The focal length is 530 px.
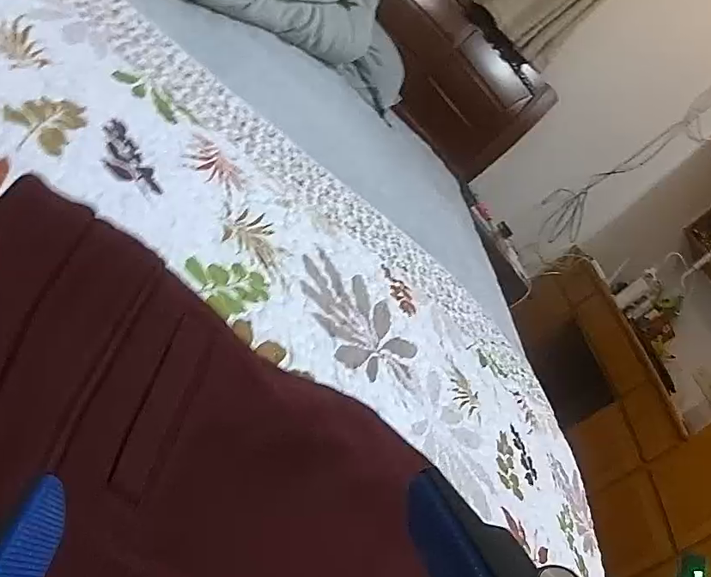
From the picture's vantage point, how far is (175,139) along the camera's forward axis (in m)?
0.489

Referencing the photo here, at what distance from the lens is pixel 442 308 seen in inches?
31.07

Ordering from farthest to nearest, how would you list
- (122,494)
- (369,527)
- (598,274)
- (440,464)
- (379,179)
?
(598,274), (379,179), (440,464), (369,527), (122,494)

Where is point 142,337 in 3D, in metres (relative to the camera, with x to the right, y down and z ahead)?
(-0.098, 0.022, 0.229)

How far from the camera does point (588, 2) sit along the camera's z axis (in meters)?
1.822

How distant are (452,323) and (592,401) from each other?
5.217 ft

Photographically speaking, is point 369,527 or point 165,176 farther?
point 165,176

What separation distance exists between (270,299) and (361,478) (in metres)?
0.169

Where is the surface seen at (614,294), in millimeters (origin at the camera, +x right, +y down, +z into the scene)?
(1311, 2, 2421)

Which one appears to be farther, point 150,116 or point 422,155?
point 422,155

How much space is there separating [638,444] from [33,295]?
2.066 metres

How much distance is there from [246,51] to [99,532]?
0.952 metres

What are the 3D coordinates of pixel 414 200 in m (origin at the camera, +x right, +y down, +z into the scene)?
(0.136, -0.197, 1.177)

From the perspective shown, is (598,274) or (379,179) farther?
(598,274)

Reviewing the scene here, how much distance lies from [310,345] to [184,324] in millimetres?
180

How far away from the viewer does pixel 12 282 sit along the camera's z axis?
0.188 metres

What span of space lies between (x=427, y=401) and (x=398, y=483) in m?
0.191

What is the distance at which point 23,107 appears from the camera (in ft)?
0.994

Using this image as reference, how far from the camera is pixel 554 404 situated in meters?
2.192

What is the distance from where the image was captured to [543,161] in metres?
2.332

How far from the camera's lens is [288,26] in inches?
45.86

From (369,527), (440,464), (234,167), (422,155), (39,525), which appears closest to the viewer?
(39,525)

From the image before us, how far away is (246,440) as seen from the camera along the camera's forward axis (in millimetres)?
256
